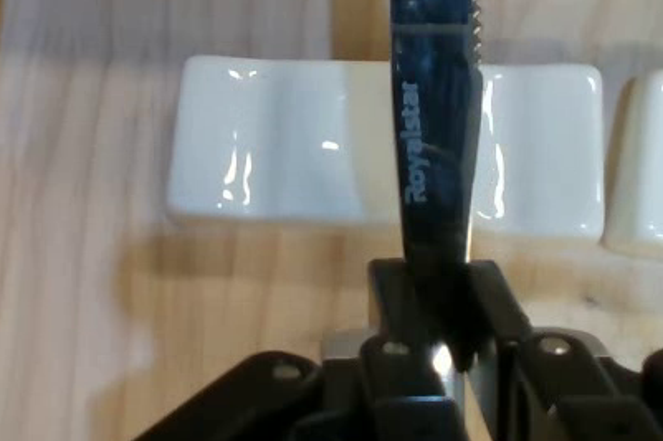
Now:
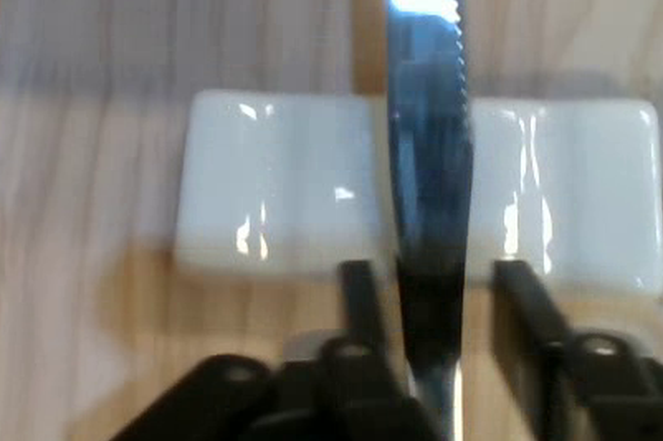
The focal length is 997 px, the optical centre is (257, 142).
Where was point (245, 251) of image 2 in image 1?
[232, 199]
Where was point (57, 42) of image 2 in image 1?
[62, 11]
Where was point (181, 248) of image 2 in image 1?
[173, 196]
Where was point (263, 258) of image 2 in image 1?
[249, 204]
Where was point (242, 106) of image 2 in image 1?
[230, 70]
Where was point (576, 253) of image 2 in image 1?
[525, 201]
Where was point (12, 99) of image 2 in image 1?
[22, 63]
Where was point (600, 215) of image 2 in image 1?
[548, 168]
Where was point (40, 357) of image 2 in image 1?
[47, 296]
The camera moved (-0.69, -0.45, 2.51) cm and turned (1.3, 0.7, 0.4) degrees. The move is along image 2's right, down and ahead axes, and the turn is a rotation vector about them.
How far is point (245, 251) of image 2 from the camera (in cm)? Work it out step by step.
In image 1: (232, 199)
Lens distortion: small
Without the rotation = (232, 199) rotated by (-1.3, -0.7, -0.4) degrees = (220, 222)
Parallax in y = 222 − 251 = -29 px
Pixels from centre = 222 − 142 = 80 px
Depth = (focal length × move down − pixels from centre × move ahead) ÷ parallax = (997 × (-0.45) − 80 × 2.51) ÷ (-29) = (-448.65 − 200.8) ÷ (-29) = -649.45 ÷ (-29) = 22.4 cm
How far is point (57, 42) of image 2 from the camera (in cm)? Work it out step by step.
In image 1: (62, 11)
Lens distortion: small
Without the rotation = (62, 11) rotated by (-1.3, -0.7, -0.4) degrees = (49, 35)
Parallax in x = 49 − 57 = -8 px, too small to triangulate
Estimated depth ≈ 25.5 cm
